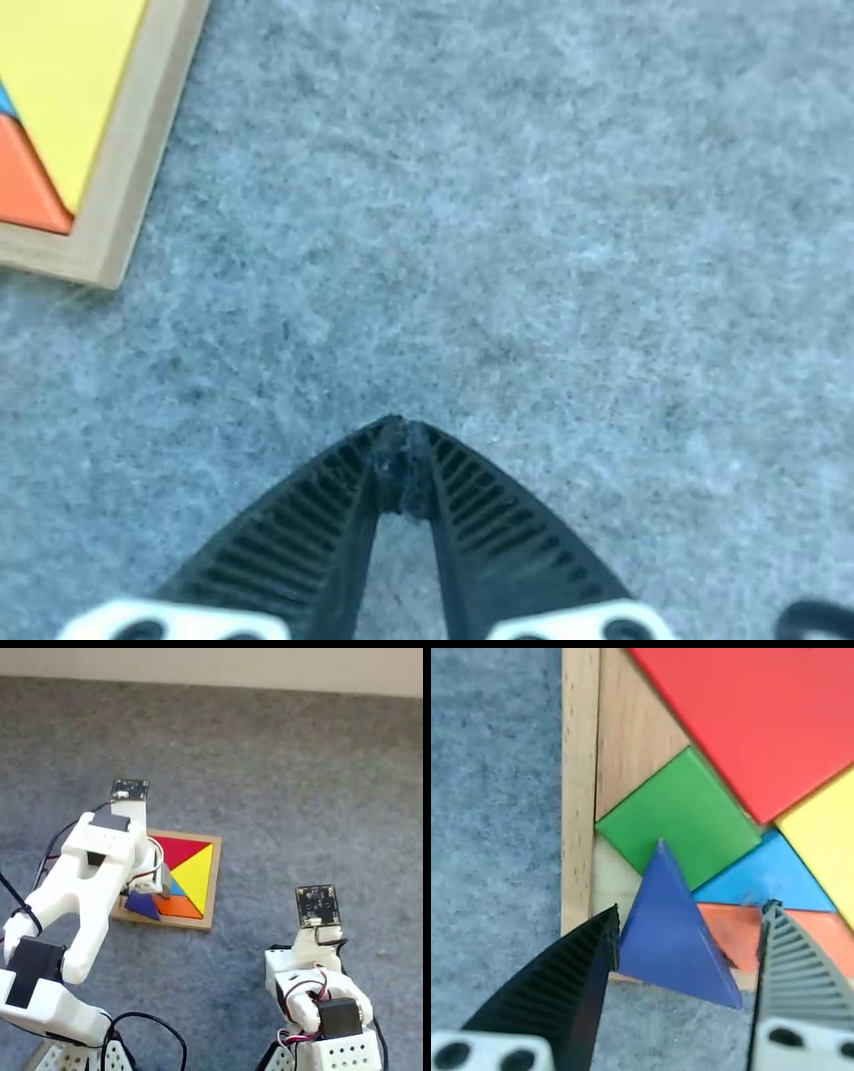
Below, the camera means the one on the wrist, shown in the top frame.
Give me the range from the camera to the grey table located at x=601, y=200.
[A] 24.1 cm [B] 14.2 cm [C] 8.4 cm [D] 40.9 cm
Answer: [B]
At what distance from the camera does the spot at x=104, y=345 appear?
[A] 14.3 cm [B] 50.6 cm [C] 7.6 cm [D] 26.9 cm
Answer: [A]
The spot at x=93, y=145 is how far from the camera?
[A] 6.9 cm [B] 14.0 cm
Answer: [B]
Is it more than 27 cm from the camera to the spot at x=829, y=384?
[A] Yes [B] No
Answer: [B]
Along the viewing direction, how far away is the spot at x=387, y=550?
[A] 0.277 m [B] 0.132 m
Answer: [B]
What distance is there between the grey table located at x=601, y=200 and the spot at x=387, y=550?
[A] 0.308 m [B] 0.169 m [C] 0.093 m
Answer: [C]
